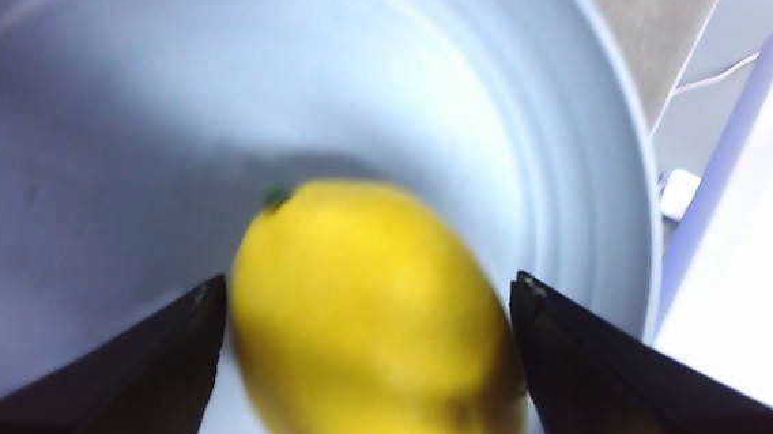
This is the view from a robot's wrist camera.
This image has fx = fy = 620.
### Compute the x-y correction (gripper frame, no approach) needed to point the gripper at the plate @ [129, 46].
left: 6.6cm / up: 4.4cm

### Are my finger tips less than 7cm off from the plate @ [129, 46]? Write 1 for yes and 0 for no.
0

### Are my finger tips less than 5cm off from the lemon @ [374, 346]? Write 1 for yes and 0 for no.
1

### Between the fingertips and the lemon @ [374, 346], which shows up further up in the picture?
the fingertips

